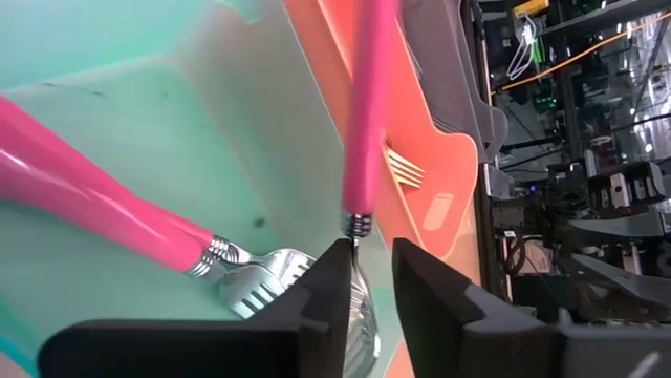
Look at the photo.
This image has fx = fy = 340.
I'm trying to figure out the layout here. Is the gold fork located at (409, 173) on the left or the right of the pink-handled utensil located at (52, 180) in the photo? Right
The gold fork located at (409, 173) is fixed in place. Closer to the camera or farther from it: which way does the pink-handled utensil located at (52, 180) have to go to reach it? Farther
